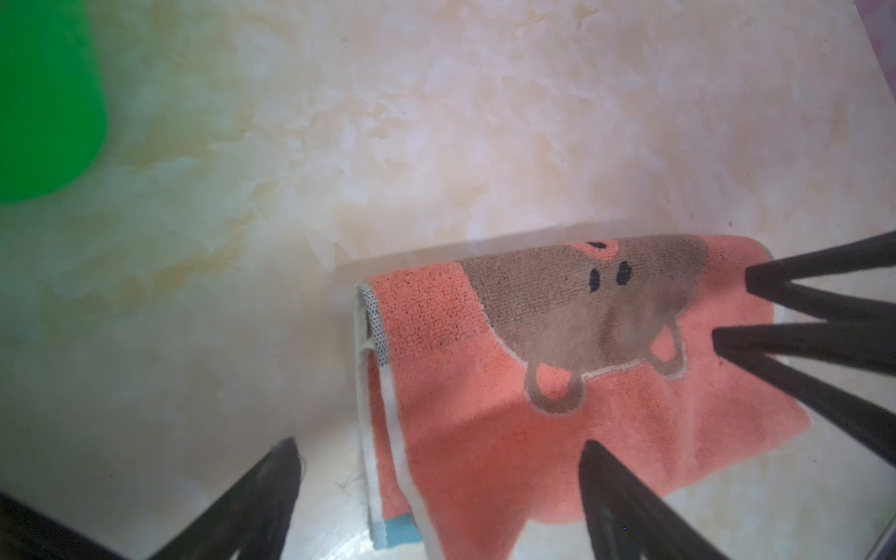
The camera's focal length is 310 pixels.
forward distance from the gripper tips along the gripper's axis to the towel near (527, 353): 0.061m.
fingertip-to-towel lateral offset: Right: 0.046m.
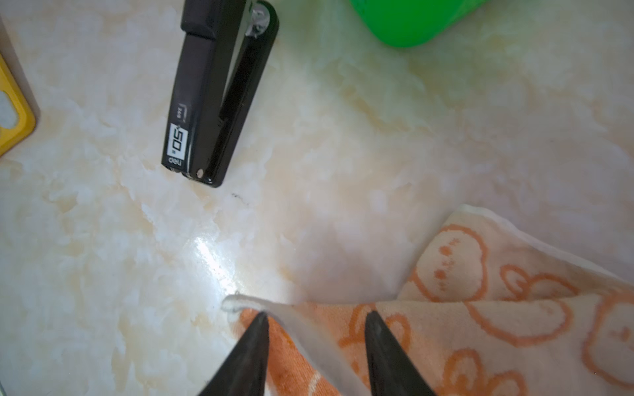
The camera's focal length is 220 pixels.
forward distance from the gripper tips along the gripper's axis to the white barcode label: 0.084m.
fingertip-to-green basket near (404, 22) lateral offset: Right: 0.062m.
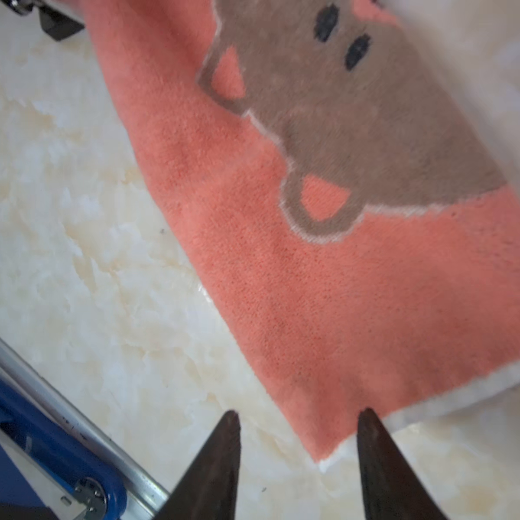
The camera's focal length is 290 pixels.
forward distance from the gripper tips along the gripper's axis to the red towel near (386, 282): 0.036m.
fingertip-to-red towel lateral offset: Right: 0.037m.
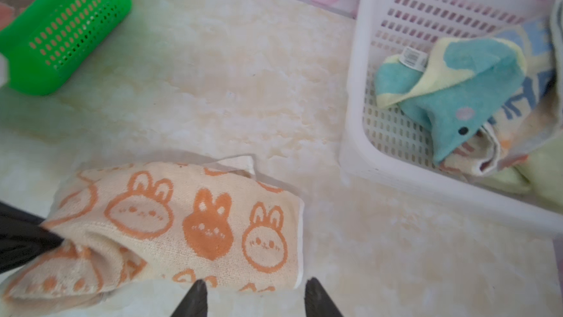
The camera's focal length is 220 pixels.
forward distance from the gripper tips along the gripper's axis to the white basket near (414, 7): 0.277m.
fingertip-to-white barcode label lateral offset: Right: 0.202m.
